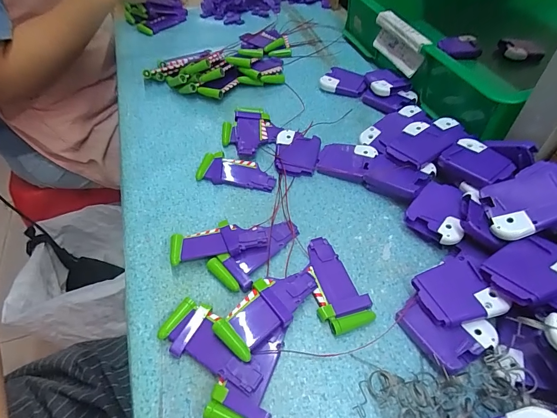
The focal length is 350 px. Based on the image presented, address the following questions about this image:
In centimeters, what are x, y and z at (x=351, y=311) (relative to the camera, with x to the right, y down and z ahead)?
(6.0, 8.4, 28.7)

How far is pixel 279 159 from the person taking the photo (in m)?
0.40

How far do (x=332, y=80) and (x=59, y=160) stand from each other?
1.809ft

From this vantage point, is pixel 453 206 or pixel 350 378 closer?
pixel 350 378

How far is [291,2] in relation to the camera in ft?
2.25

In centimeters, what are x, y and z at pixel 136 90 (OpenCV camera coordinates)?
(-21.4, -17.7, 52.6)

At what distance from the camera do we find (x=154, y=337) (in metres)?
0.29

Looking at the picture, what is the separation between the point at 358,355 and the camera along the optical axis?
0.27m

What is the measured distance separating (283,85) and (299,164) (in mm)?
173

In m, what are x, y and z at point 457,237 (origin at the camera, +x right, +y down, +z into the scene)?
(0.159, 0.026, 0.310)

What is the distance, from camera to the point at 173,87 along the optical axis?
0.51 meters

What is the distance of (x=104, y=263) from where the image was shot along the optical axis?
909 mm

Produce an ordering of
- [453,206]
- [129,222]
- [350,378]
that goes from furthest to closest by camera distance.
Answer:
[129,222] → [453,206] → [350,378]

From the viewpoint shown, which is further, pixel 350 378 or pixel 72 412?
pixel 72 412

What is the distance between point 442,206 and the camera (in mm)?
328

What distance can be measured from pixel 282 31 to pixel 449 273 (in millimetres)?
497

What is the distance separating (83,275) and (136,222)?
63.7cm

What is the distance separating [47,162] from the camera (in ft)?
2.30

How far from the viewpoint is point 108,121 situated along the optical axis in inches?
27.70

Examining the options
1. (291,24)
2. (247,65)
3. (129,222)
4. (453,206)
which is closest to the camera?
(453,206)

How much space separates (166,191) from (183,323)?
0.16m

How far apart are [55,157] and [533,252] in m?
0.77

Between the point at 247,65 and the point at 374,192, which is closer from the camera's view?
the point at 374,192
